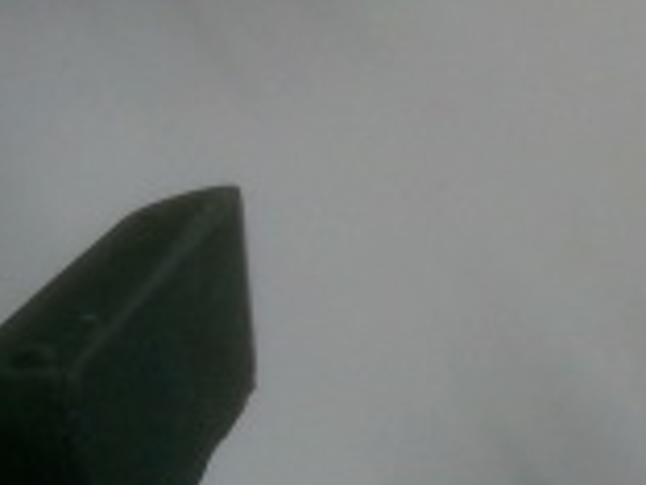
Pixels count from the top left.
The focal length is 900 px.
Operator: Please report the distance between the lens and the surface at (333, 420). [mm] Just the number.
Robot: 195
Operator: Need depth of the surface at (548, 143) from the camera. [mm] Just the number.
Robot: 228
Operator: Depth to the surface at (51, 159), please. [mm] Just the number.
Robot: 258
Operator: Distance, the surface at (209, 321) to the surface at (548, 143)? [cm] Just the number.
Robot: 15.8
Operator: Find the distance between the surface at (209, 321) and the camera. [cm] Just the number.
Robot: 9.0
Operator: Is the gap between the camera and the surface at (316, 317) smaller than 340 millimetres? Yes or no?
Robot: Yes.
